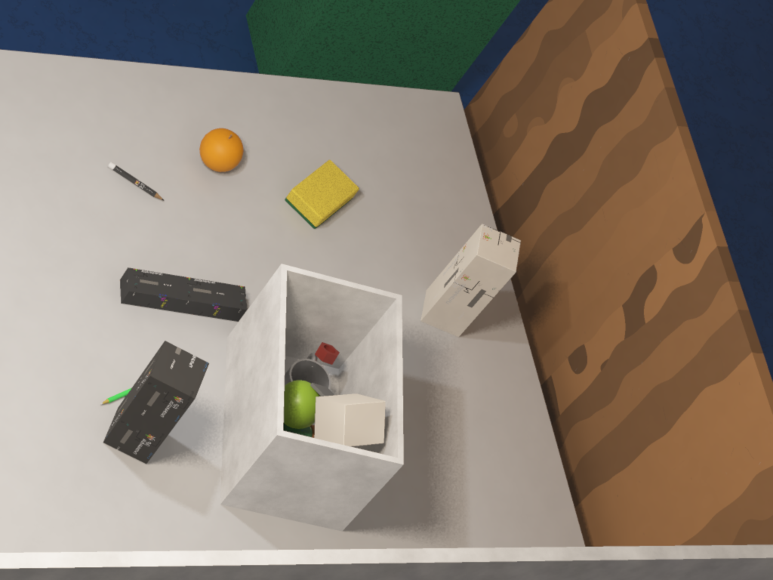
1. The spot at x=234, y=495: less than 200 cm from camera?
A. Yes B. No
B.
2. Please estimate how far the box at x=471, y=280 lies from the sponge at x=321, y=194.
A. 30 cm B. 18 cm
A.
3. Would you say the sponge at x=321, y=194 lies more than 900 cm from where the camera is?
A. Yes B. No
B.
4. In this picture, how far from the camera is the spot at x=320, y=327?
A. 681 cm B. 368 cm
B.
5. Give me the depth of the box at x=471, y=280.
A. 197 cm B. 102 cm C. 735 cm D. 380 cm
D.
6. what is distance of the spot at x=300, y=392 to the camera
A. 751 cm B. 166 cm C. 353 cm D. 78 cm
C.
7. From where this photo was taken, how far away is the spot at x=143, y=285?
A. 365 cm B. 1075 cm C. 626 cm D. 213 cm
A.
